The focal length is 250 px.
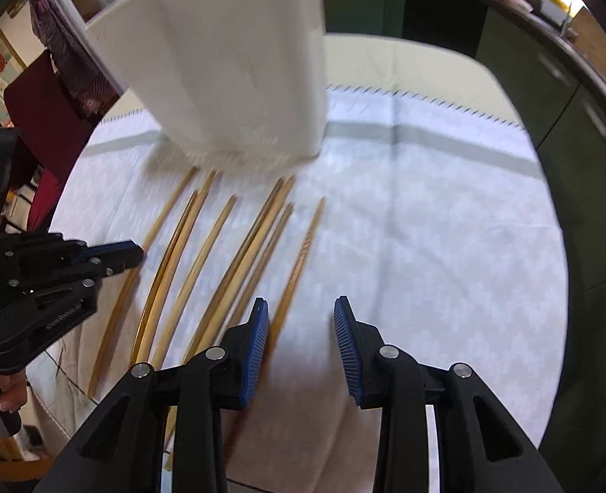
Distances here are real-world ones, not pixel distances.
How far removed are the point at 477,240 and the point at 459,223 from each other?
0.018 metres

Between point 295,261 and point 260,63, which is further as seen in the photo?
point 295,261

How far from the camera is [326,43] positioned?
0.830 ft

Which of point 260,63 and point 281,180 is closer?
point 260,63

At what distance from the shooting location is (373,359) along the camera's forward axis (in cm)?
7.8

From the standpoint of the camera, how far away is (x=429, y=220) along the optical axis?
0.512 feet

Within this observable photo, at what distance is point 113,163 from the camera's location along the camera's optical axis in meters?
0.227

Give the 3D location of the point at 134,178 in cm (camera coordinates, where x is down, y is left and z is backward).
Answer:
(-7.0, 17.4, -20.9)

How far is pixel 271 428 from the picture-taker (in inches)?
4.91

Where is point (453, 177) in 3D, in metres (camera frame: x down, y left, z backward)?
(-0.053, -0.117, -0.164)

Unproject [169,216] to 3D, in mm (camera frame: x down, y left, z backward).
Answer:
(-25, 110, -185)

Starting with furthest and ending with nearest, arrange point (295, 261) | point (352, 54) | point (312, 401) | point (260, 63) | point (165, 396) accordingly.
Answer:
1. point (352, 54)
2. point (295, 261)
3. point (312, 401)
4. point (260, 63)
5. point (165, 396)

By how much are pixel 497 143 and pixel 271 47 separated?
0.713 feet

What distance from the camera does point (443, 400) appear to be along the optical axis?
2.51 inches

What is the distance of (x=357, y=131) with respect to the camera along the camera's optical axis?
188mm

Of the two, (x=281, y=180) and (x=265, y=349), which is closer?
(x=265, y=349)

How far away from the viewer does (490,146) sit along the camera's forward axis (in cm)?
17.1

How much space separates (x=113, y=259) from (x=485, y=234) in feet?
0.870

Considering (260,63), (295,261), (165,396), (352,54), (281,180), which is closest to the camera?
(165,396)

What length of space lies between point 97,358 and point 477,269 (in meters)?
0.314

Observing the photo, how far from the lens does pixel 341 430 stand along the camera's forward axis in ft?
0.394

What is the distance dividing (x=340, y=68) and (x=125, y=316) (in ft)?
1.061

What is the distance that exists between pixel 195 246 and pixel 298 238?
0.076 meters
